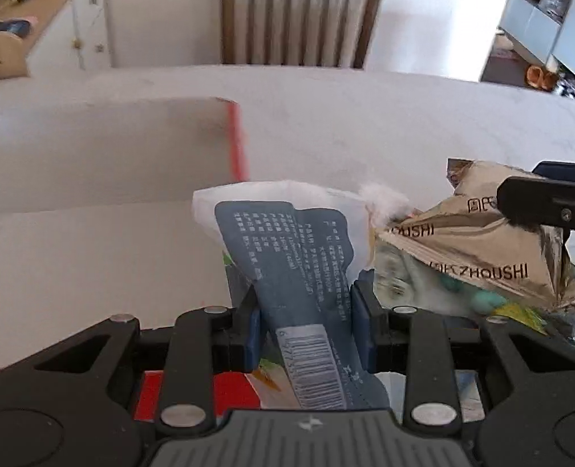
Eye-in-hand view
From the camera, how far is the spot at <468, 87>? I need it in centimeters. 59.2 cm
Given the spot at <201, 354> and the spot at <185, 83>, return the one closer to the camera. the spot at <201, 354>
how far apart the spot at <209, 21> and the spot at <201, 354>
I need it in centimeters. 120.9 cm
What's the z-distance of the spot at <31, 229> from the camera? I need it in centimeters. 34.9 cm
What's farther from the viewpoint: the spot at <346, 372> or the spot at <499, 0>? the spot at <499, 0>
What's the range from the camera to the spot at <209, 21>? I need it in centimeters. 109.9 cm
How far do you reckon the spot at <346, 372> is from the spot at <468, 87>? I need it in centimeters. 59.6 cm
